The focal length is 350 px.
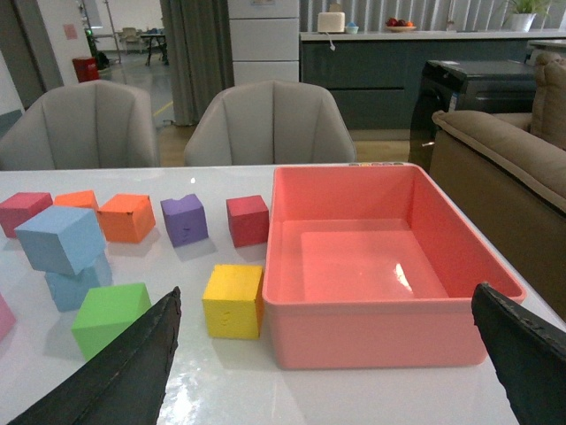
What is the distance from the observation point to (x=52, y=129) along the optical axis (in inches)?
41.15

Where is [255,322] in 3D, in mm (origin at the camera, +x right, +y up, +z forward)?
(-31, -118, 392)

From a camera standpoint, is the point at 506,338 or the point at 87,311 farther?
the point at 87,311

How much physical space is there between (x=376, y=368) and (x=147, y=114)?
36.74 inches

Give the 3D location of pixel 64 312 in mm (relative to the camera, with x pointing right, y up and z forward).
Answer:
(-285, -124, 454)

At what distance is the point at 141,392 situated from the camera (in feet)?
0.255

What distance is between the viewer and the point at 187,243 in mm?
583

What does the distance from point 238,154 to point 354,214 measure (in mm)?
534

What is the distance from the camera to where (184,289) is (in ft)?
1.608

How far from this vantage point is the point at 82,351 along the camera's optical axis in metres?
0.364

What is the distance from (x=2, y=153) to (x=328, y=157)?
94.1 centimetres

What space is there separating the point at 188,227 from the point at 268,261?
0.249m

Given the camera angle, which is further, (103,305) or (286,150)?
(286,150)

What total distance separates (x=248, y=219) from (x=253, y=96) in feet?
2.030

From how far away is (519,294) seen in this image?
32.4 centimetres

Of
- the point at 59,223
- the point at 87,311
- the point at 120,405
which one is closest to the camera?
the point at 120,405

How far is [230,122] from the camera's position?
1.042 meters

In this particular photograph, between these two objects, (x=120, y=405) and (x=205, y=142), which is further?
(x=205, y=142)

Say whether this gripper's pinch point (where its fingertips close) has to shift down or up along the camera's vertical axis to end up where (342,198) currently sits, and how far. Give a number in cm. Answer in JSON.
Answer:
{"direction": "up", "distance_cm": 5.4}

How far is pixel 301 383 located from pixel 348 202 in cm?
33.8

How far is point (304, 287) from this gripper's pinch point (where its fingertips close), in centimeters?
39.6

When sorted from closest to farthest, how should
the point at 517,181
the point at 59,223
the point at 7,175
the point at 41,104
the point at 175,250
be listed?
the point at 59,223
the point at 175,250
the point at 7,175
the point at 41,104
the point at 517,181

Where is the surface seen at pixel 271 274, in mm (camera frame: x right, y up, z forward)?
(-13, -59, 366)

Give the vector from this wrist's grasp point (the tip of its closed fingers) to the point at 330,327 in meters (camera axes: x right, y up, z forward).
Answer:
(0.036, -0.081, 0.230)

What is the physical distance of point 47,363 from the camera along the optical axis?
389 millimetres

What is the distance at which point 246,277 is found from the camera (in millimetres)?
408

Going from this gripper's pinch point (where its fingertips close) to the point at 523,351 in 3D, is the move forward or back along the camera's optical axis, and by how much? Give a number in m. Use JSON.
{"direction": "back", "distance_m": 0.021}
